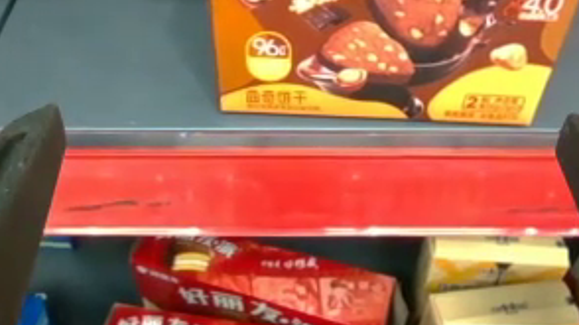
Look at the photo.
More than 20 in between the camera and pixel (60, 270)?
Yes.

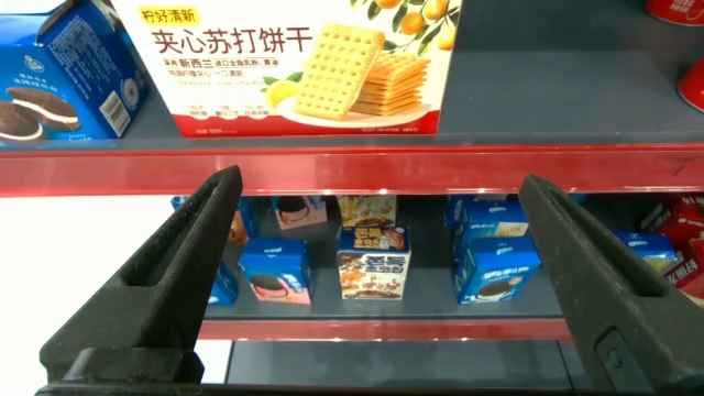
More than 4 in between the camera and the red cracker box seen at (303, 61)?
Yes.

